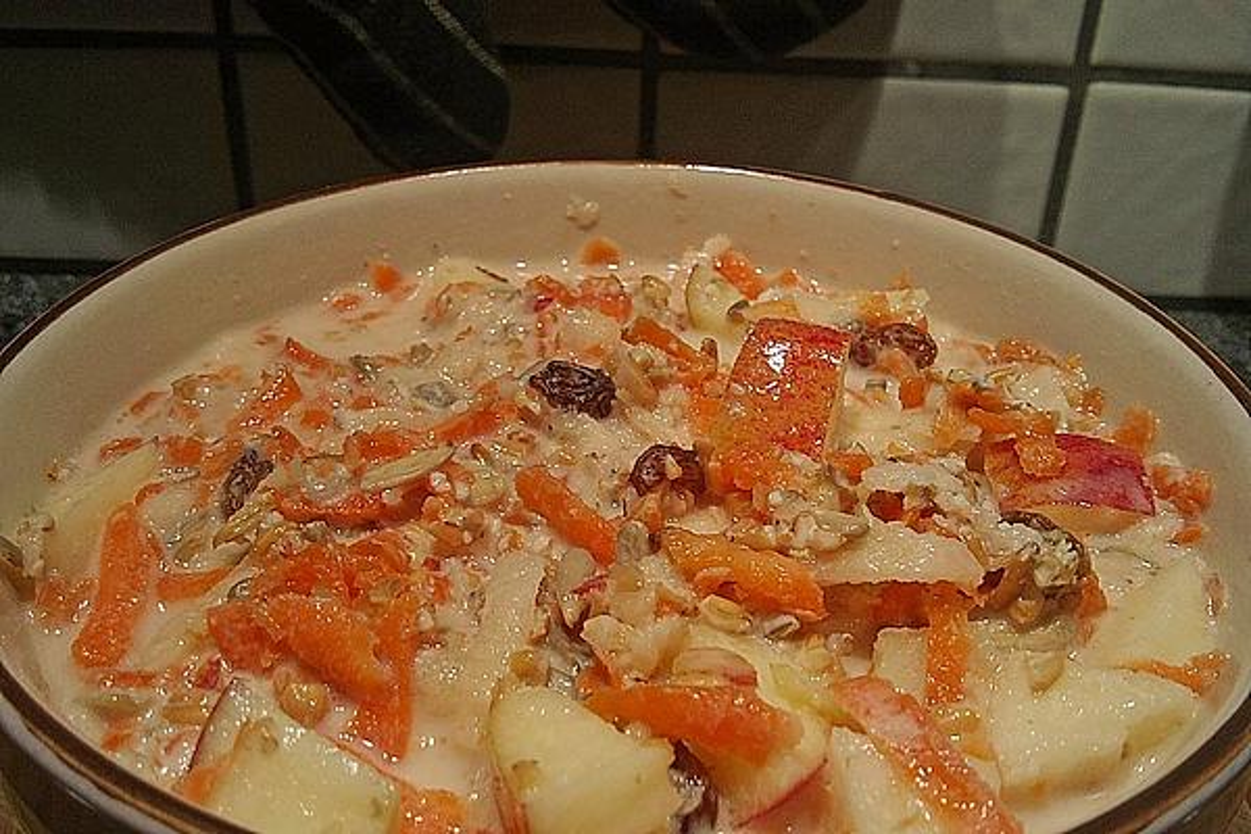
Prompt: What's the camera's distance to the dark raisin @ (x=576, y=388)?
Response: 30.6 centimetres.

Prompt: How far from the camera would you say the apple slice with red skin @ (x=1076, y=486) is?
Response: 29.5 centimetres.

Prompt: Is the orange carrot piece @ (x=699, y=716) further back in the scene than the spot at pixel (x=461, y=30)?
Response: No.

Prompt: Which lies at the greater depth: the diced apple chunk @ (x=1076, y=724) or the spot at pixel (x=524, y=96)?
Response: The spot at pixel (x=524, y=96).

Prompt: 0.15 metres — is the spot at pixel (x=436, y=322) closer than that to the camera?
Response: No.

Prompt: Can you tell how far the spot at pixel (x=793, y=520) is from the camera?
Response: 27.3 centimetres.

